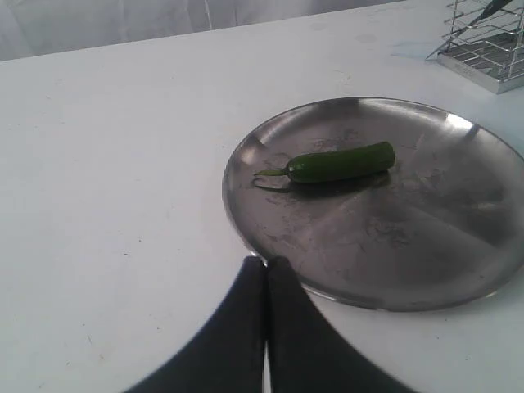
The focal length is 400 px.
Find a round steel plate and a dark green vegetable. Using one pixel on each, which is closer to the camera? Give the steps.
Round steel plate: at (426, 245), depth ≈ 30.4 cm
Dark green vegetable: at (341, 162), depth ≈ 35.9 cm
Depths: 30.4 < 35.9
Closer to the camera: round steel plate
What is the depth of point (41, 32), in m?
0.649
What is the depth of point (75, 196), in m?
0.373
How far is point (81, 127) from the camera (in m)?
0.470
